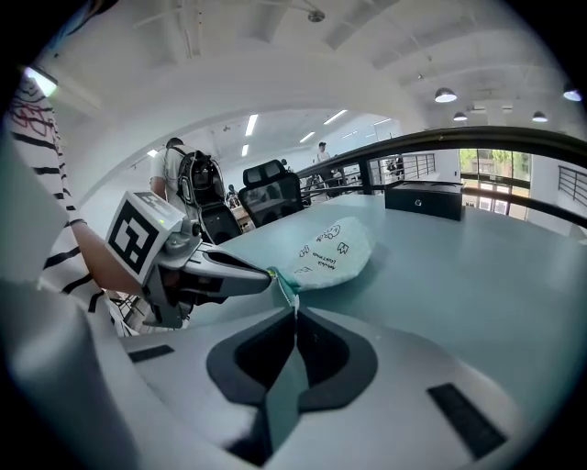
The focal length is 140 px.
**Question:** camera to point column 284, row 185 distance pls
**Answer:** 1.117 m

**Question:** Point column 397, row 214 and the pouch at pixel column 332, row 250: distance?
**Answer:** 0.308 m

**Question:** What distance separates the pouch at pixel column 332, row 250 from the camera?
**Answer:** 0.226 m

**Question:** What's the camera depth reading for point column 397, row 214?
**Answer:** 0.371 m

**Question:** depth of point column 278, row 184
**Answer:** 1.110 m

